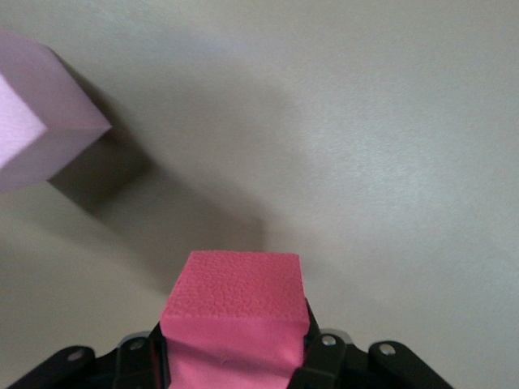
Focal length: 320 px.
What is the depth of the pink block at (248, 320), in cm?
12.3
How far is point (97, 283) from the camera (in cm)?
21.7
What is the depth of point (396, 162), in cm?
19.5
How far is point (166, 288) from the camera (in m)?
0.217
